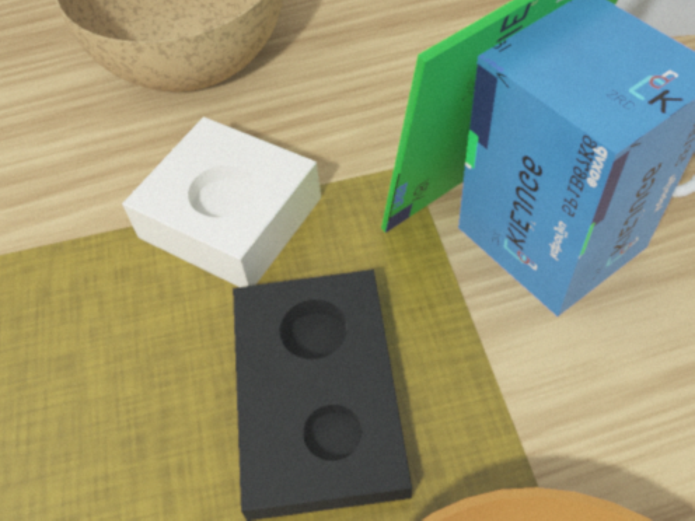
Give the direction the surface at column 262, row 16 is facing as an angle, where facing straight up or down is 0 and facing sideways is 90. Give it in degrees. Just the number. 85
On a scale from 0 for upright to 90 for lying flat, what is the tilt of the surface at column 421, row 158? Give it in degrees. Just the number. 11
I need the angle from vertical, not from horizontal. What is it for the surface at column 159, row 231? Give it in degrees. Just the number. 0
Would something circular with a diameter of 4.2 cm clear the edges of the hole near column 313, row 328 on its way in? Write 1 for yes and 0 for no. 0
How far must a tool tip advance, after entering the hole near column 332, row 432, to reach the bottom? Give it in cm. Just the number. 0.8
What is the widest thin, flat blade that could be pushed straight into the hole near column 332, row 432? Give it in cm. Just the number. 2.3
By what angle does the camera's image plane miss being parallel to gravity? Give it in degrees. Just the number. 55
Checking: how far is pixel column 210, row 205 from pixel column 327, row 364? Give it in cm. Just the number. 10.3
